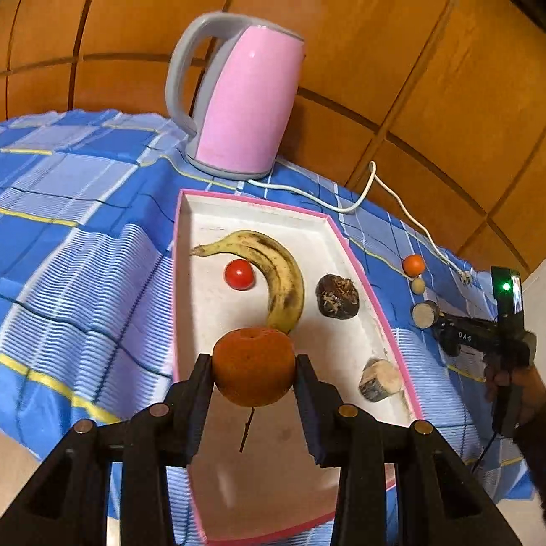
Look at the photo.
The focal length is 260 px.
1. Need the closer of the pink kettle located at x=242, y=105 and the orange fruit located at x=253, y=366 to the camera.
The orange fruit.
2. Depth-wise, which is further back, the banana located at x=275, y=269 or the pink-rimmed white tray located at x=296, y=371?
The banana.
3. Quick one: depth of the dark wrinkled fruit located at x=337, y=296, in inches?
~9.0 in.
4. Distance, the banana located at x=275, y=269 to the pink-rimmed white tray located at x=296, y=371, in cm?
~12.9 cm.
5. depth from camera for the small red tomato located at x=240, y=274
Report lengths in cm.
~21.2 cm.
